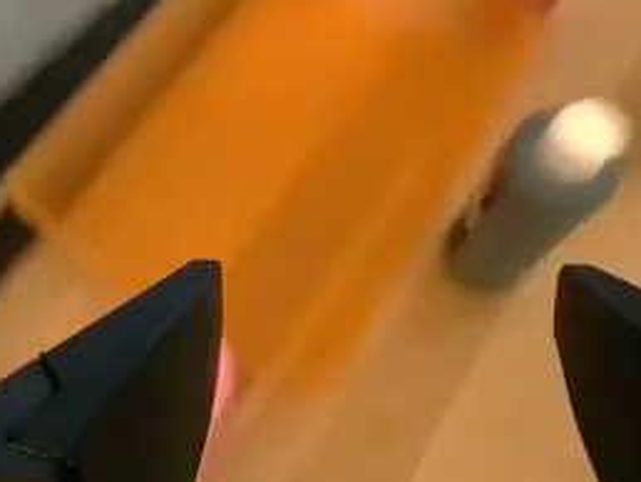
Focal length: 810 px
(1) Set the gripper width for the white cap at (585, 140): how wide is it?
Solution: 0.036 m.
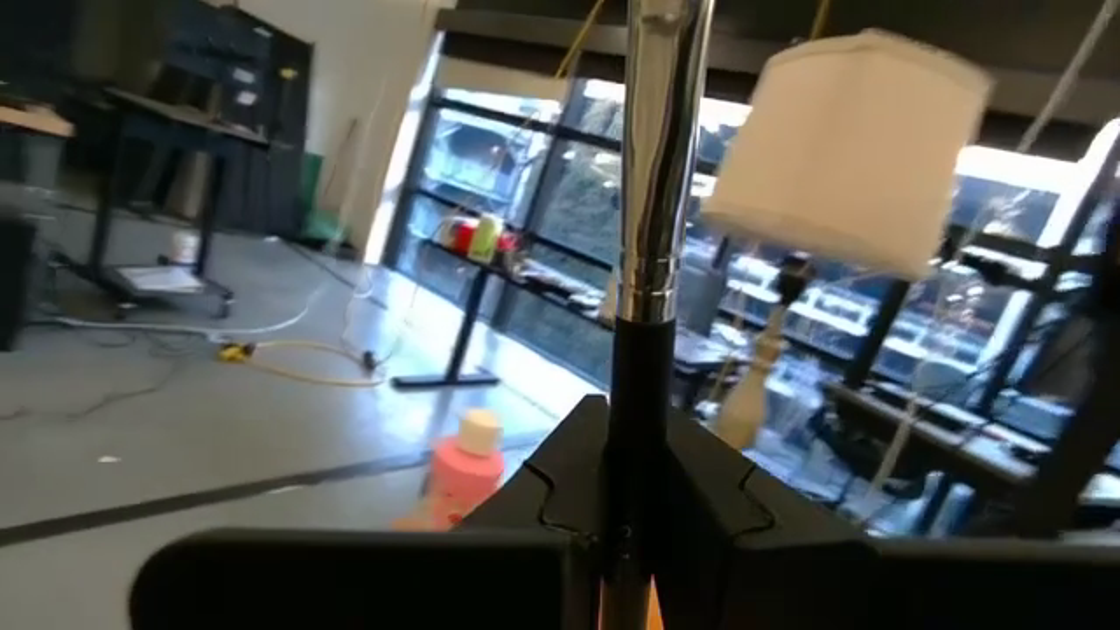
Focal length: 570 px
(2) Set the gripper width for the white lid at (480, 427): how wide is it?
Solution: 0.029 m.
